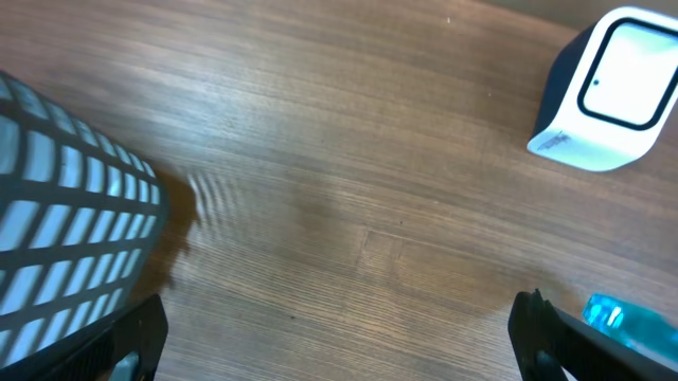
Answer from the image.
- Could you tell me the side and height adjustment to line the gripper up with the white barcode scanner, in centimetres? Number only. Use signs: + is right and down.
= [+23.6, -1.8]
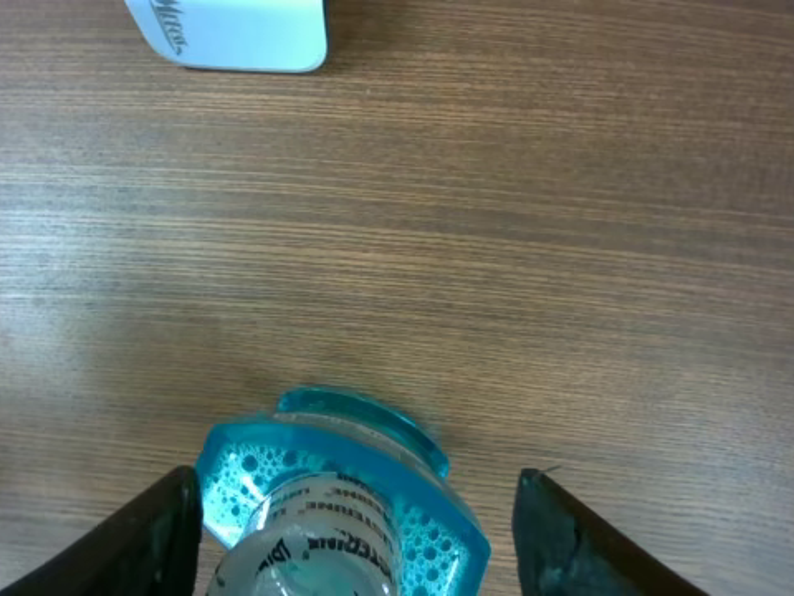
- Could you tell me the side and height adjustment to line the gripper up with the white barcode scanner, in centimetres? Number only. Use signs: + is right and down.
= [-4.5, -7.8]
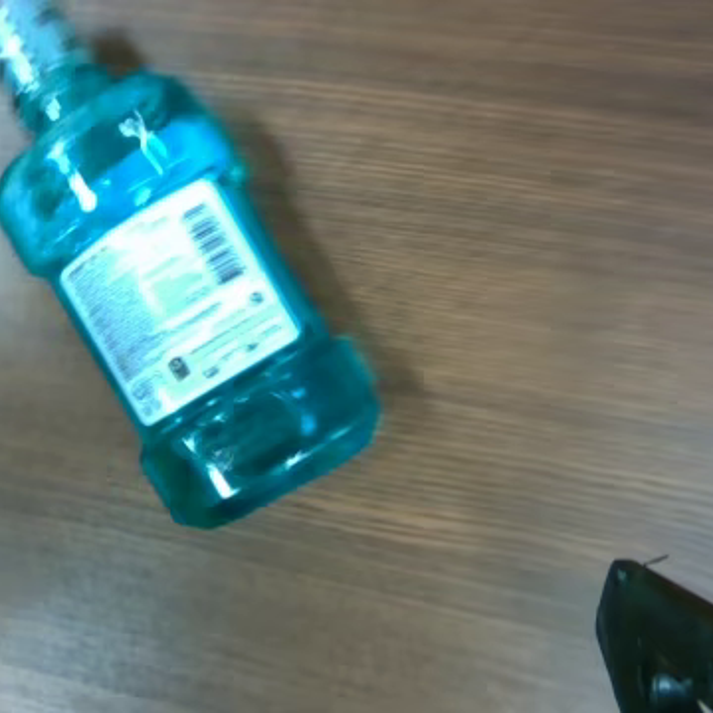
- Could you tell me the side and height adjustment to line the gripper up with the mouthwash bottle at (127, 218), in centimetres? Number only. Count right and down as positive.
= [-4.9, -2.9]
